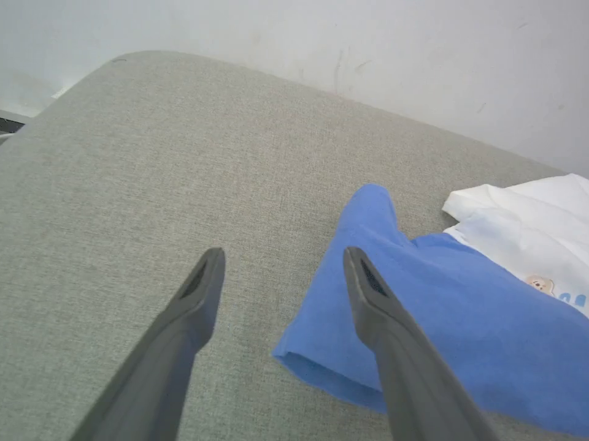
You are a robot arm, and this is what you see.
Looking at this photo, what's the depth of the surface at (149,188)?
Answer:
Looks like 8.9in.
Give me the range from the camera to the cushion at (88,184).
Answer:
Depth: 8.7in.
distance from camera to the surface at (278,59)?
Answer:
Depth: 20.2in.
